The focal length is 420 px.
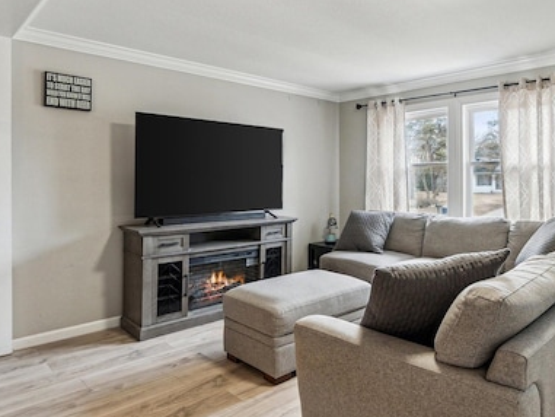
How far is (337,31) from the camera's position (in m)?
3.04

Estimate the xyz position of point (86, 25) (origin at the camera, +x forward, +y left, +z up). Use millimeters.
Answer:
(3197, 1343, 1325)

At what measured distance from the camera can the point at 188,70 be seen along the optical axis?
411 centimetres

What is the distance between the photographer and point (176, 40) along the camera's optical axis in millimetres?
3442

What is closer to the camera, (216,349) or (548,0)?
(548,0)

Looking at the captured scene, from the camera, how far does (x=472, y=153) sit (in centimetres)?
408

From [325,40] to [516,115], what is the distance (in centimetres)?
191

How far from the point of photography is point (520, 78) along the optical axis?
3.52 meters

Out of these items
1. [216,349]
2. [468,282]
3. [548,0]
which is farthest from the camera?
[216,349]

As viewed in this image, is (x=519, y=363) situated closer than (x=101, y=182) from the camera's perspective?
Yes

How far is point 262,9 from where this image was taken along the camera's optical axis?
107 inches

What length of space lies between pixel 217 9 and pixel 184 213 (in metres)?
1.76

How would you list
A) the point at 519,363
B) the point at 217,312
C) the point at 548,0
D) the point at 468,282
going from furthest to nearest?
the point at 217,312
the point at 548,0
the point at 468,282
the point at 519,363

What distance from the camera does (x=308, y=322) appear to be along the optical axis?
6.12 feet

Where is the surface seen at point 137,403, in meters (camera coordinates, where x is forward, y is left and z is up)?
(2.59, 0.75, -1.07)

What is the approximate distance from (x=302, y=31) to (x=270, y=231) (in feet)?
6.36

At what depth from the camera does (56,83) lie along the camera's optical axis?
11.4 ft

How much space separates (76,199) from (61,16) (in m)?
1.37

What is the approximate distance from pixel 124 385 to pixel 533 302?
2.41m

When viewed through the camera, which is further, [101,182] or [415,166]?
[415,166]

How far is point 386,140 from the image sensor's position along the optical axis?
4.69 metres

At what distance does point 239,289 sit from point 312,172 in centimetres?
247

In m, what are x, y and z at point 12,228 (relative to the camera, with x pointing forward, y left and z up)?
(3.40, 1.87, -0.12)
